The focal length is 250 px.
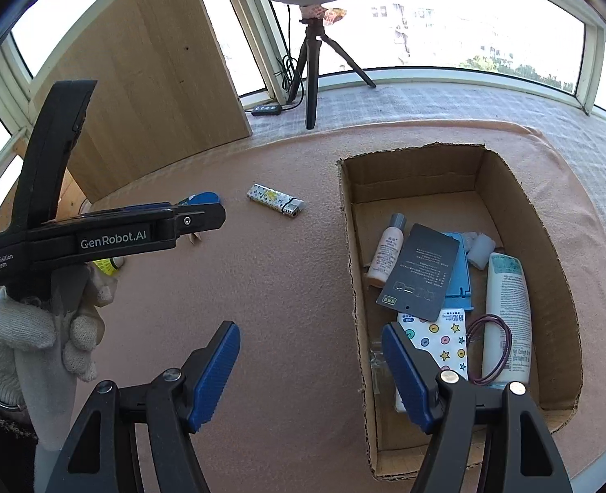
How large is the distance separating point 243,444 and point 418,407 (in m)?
0.190

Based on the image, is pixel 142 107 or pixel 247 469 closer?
pixel 247 469

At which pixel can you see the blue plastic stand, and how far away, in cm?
(458, 270), 19.5 cm

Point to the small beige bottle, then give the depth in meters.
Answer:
(386, 254), 0.205 meters

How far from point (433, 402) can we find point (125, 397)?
0.102 meters

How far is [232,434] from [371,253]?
0.217 meters

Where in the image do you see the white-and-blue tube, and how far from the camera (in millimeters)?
[507,315], 141 millimeters

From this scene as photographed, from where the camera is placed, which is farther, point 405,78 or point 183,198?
point 405,78

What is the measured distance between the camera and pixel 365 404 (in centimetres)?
11.7

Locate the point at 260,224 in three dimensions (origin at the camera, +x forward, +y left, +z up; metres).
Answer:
(0.298, 0.050, 0.027)

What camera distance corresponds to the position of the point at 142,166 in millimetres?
471

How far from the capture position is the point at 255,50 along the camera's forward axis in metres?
0.377

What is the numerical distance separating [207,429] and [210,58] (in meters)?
0.509

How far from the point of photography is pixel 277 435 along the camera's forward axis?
171mm

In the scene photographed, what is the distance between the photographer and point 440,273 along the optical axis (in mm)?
183

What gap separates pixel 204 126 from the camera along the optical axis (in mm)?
411

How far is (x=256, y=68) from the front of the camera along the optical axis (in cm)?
43.9

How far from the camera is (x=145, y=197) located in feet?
1.413

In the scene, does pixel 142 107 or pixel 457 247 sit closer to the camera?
pixel 457 247

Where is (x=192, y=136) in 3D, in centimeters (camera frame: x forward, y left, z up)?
(42.4, 21.5, 21.6)
